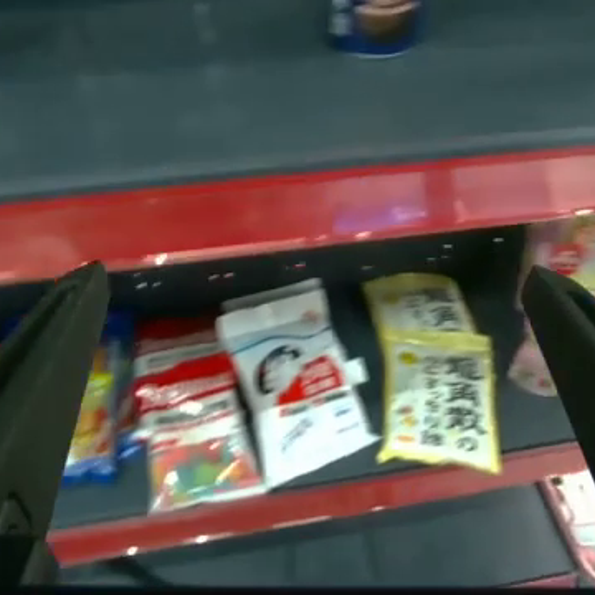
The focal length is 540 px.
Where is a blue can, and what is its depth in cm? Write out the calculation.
Location: (376, 25)
Opposite edges: (329, 28), (418, 28)
Span in the image = 418 - 329 = 89 px
Actual span ≈ 6.3 cm
Depth = focal length · actual span / span in the image = 540 · 6.3 / 89 = 38.2 cm
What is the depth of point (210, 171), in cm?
28.1
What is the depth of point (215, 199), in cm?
27.9
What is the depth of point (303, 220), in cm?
28.9
